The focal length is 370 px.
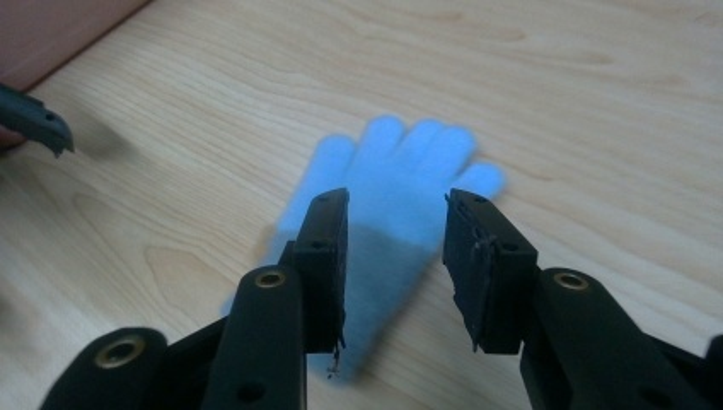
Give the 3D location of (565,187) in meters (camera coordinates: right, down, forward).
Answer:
(0.096, -0.008, 0.174)

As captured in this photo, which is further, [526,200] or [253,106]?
[253,106]

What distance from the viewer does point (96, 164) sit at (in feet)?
0.673

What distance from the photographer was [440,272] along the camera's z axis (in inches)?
6.25

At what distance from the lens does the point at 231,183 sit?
191 mm

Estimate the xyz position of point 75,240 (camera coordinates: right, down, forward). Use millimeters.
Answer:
(-141, 18, 182)

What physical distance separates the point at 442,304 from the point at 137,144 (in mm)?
187

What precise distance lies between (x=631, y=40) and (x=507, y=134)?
0.108 meters

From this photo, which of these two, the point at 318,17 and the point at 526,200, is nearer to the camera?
the point at 526,200

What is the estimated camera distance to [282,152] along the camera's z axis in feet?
0.650

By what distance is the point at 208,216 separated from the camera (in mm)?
183

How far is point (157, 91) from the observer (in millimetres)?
231

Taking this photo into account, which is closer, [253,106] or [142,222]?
[142,222]

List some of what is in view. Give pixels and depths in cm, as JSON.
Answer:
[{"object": "light blue glove", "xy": [401, 161], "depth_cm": 17.7}]

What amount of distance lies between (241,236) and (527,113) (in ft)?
0.527

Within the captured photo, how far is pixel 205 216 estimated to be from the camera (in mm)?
183

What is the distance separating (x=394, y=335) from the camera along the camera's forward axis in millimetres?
148

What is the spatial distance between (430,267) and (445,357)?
3.7 centimetres
